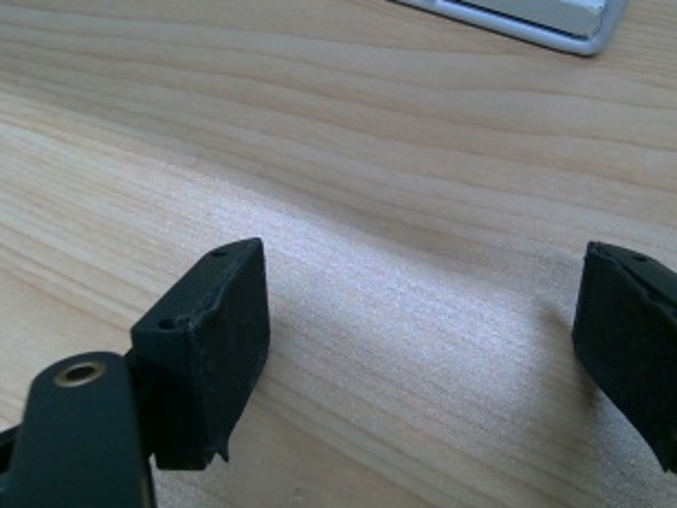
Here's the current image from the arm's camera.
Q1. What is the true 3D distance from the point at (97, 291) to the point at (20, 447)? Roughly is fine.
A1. The point at (20, 447) lies at a distance from the point at (97, 291) of about 7 centimeters.

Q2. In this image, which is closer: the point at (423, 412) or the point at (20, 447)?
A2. Depth-wise, of the point at (423, 412) and the point at (20, 447), the nearer is the point at (20, 447).

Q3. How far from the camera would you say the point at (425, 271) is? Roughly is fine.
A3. The distance from the camera to the point at (425, 271) comes out to 11 centimeters.

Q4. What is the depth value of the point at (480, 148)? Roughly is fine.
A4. In this image, the depth of the point at (480, 148) is roughly 13 centimeters.

